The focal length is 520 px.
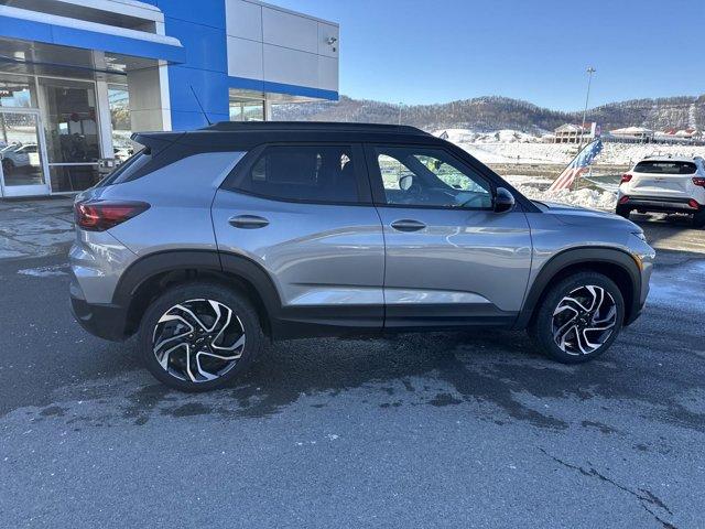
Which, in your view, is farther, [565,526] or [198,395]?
[198,395]

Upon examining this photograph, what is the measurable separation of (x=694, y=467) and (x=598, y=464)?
0.52m

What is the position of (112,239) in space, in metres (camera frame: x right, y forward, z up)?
(-1.53, 3.34, 0.16)

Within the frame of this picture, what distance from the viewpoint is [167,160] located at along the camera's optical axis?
348cm

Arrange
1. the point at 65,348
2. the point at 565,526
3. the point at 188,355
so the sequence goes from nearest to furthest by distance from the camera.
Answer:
the point at 565,526
the point at 188,355
the point at 65,348

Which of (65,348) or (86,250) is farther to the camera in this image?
(65,348)

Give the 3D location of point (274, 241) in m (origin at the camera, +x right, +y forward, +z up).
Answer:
(-0.51, 3.43, 0.15)

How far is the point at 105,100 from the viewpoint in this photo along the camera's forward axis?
1472 centimetres

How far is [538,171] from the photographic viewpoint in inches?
1348

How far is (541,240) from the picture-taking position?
12.6 ft

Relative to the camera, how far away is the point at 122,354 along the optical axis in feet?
14.0

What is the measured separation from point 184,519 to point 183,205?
186cm

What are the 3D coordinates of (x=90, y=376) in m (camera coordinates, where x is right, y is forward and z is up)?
(-1.94, 3.87, -0.83)

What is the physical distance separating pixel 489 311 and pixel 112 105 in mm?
14530

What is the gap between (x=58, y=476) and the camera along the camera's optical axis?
8.97ft

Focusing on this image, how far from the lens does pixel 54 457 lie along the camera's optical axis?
114 inches

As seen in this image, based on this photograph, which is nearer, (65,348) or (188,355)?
(188,355)

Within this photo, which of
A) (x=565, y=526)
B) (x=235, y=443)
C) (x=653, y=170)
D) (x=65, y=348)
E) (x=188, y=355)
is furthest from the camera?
(x=653, y=170)

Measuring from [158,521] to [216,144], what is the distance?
7.53 ft

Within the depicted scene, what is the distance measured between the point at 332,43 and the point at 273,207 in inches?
623

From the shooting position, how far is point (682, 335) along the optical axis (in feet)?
16.2

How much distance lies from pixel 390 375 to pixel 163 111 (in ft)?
37.5

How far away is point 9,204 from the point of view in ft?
41.9
